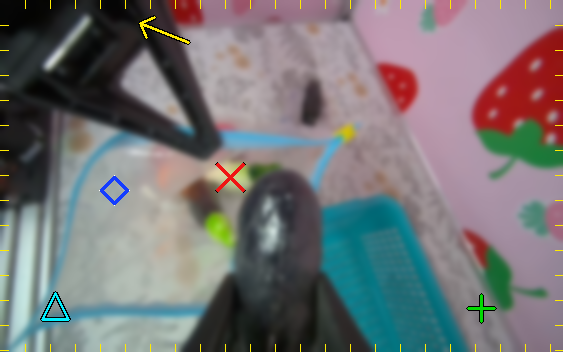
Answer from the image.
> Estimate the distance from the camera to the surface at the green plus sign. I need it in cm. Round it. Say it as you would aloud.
Forty-one centimetres.
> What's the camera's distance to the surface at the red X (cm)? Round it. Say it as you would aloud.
Thirty-one centimetres.
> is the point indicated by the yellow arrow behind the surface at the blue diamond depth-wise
No.
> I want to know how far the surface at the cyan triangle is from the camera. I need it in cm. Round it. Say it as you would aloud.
Twenty-nine centimetres.
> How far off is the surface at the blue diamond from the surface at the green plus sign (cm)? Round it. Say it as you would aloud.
Seventy centimetres.
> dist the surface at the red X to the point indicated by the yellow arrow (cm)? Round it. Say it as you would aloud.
Twenty-four centimetres.
